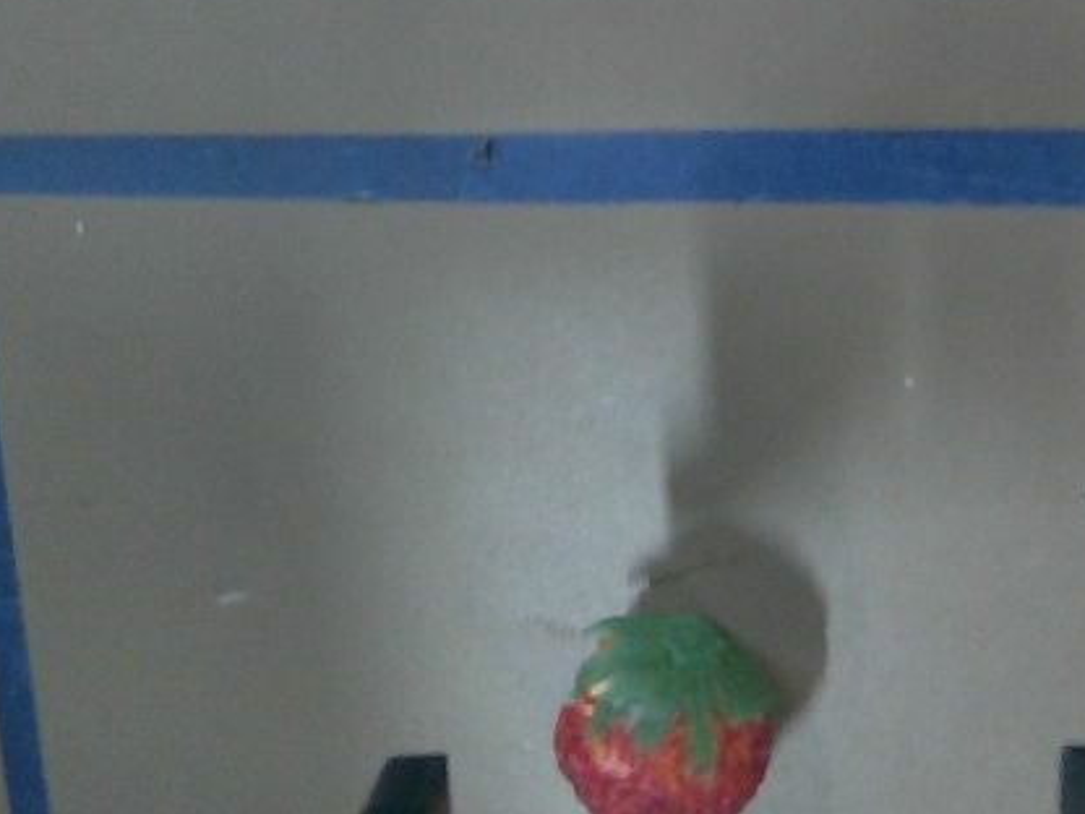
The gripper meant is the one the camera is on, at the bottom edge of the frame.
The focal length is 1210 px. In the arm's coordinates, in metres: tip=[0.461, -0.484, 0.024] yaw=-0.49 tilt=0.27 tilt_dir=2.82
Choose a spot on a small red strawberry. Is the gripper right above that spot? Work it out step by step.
Small red strawberry: at (663, 729)
Where the gripper would land: (763, 764)
Error right in the image: about -0.014 m
Error up in the image: about 0.006 m
Image right, in the arm's axes = (cos(yaw), sin(yaw)) = (cos(-0.49), sin(-0.49)) = (0.882, -0.471)
Image up, in the arm's axes = (-sin(yaw), cos(yaw)) = (0.471, 0.882)
Move = error right * image right + error up * image up = -0.014 * (0.882, -0.471) + 0.006 * (0.471, 0.882) = (-0.010, 0.012) m
Target = tip + move = (0.461, -0.484) + (-0.010, 0.012) = (0.451, -0.472) m
Distance to move = sqrt((-0.010)^2 + 0.012^2) = 0.016 m
Lined up (within 0.02 m)? 0.016 < 0.02, so yes
